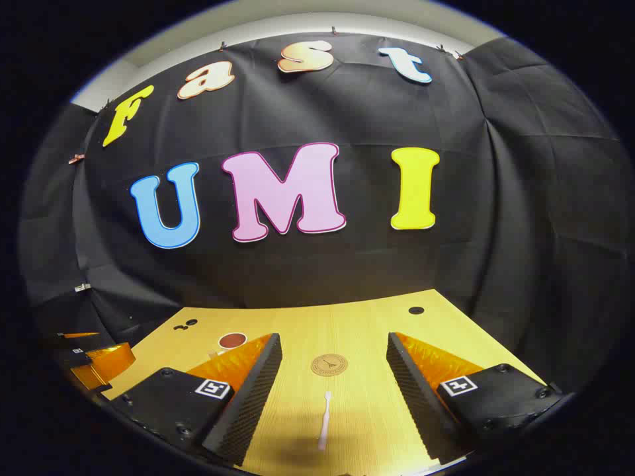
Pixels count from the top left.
(1) What's the camera depth reading for point column 374, row 342 (cm)?
Solution: 50.3 centimetres
(2) Q: distance between point column 254, row 164 and point column 374, row 342 (cm)?
Solution: 67.3 centimetres
(3) Estimate the camera's range to point column 274, row 309. I need it in cm.
Solution: 77.8 centimetres
(4) How long would a straight line from point column 383, row 182 to point column 386, row 125 be (cm)?
Solution: 22.0 centimetres
(5) What's the distance to point column 386, row 125 from the camera position (cm)?
Solution: 57.6 centimetres
(6) How far does the camera sit from point column 254, row 164 (cm)?
Solution: 59.3 centimetres
(7) Estimate the distance between the camera and point column 174, row 249. I need it in cm.
Solution: 66.9 centimetres
